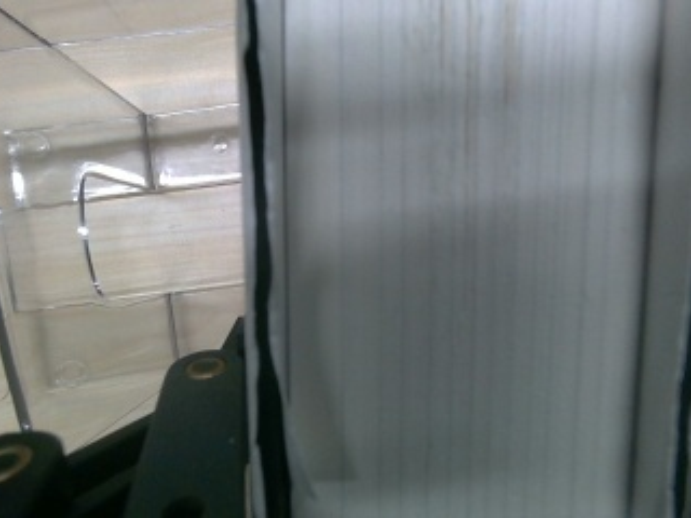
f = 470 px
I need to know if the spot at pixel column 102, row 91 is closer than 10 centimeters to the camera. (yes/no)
no
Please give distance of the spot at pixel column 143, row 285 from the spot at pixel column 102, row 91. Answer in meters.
Looks like 0.106 meters.
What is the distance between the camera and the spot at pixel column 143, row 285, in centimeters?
It's about 25.5 centimeters away.
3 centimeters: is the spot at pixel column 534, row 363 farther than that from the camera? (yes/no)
yes
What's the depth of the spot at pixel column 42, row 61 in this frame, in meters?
Depth: 0.248 meters.
